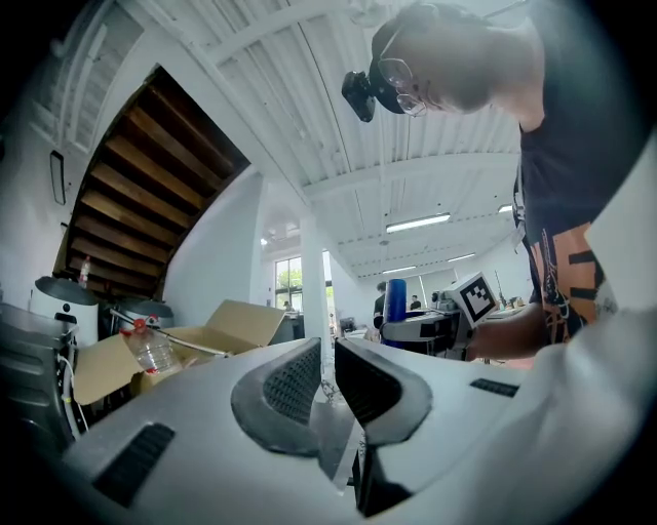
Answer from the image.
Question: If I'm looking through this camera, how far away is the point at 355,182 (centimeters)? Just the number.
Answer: 171.5

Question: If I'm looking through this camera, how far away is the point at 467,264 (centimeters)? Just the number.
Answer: 428.3

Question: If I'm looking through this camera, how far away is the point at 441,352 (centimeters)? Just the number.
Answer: 19.2

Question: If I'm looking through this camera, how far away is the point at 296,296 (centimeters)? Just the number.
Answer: 545.9

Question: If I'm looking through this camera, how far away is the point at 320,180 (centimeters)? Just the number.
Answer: 186.5

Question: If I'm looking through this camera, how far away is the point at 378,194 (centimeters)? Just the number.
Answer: 215.8

